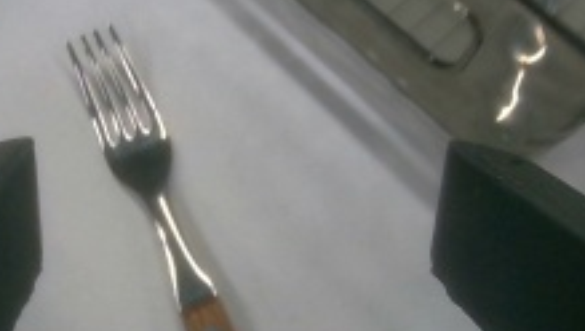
**Question:** The fork at (161, 201) — depth? Report lengths in m. Answer in a sentence.
**Answer:** Its depth is about 0.201 m.

**Question:** Distance of the spot at pixel (44, 326) relative to the fork at (161, 201)? Report lengths in m. Tell me briefly.
**Answer:** About 0.058 m apart.

**Question:** Quick one: depth of the spot at pixel (324, 129)? Report lengths in m. Tell me briefly.
**Answer:** 0.212 m.

**Question:** Is the spot at pixel (305, 113) more distant from the camera than 0.097 m? Yes or no?
**Answer:** yes

**Question:** How far does the spot at pixel (239, 241) lie from the point of view of this shot? Report lengths in m. Answer in a sentence.
**Answer:** It's roughly 0.199 m from the lens.

**Question:** The spot at pixel (535, 150) — depth? Report lengths in m. Tell me briefly.
**Answer:** Around 0.191 m.

**Question:** Is it the spot at pixel (44, 326) or the spot at pixel (263, 6) that's closer to the camera? Answer in a sentence.
**Answer:** The spot at pixel (44, 326) is closest.

**Question:** Can you estimate how far the spot at pixel (538, 89) is from the spot at pixel (324, 129)? Report lengths in m. Answer in a sentence.
**Answer:** The distance is about 0.073 m.

